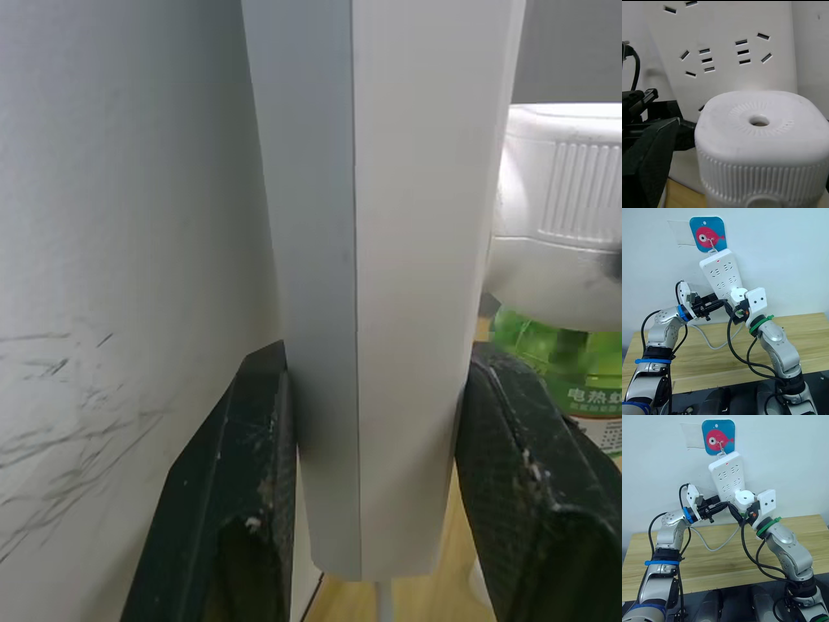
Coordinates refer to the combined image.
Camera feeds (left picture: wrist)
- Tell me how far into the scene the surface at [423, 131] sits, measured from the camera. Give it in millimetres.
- 61 millimetres
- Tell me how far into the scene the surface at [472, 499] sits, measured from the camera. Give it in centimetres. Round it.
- 8 centimetres
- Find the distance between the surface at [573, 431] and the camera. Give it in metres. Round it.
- 0.07 metres
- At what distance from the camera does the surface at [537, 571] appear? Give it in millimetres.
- 60 millimetres
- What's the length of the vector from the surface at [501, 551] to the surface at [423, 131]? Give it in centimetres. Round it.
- 5 centimetres
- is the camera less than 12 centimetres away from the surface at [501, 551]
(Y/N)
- Y
